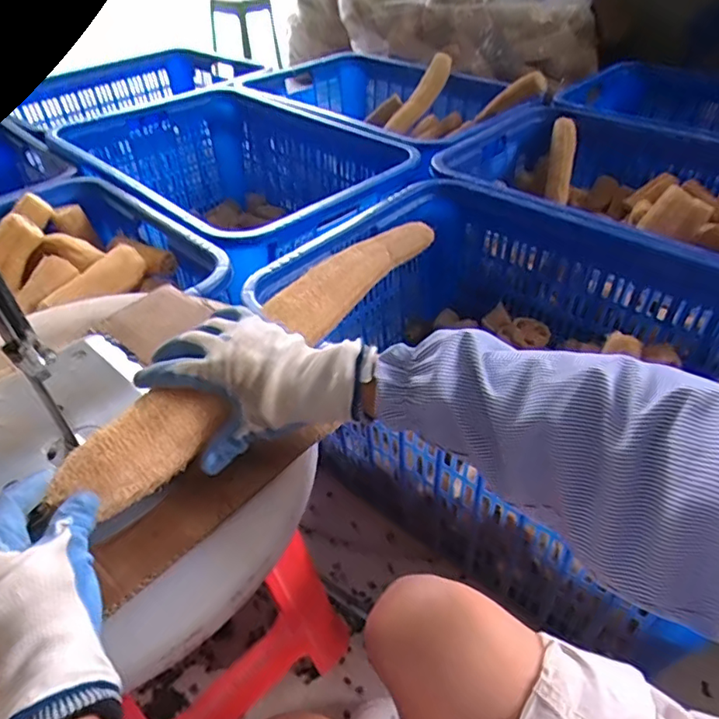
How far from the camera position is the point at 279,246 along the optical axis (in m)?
1.094

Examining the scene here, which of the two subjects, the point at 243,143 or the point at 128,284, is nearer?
the point at 128,284

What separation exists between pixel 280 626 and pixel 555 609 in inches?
15.42

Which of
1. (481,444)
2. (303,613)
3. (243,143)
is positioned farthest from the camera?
(243,143)

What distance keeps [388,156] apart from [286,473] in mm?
1131

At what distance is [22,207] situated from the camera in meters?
1.114

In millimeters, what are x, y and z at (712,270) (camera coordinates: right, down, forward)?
(580, -146, 912)

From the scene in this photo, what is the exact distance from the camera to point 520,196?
42.60 inches

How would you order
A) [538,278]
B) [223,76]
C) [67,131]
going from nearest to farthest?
[538,278] < [67,131] < [223,76]

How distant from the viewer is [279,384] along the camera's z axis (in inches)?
17.05

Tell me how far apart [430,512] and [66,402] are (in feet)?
1.858

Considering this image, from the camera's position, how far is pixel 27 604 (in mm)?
323

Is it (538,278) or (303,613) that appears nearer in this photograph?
(303,613)

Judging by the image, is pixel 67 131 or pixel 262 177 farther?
pixel 262 177

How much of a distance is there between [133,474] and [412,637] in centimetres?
24.3

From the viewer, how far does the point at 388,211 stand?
44.38 inches

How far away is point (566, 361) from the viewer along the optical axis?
14.85 inches

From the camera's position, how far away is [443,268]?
1.283 m

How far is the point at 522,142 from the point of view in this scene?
160.0 cm

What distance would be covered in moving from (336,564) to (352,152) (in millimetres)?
1066

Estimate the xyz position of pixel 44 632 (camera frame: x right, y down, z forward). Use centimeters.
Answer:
(-17.9, 15.6, 31.6)

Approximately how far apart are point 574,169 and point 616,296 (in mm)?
856

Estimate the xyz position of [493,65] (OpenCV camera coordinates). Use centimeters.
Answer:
(58.9, -129.3, 244.0)
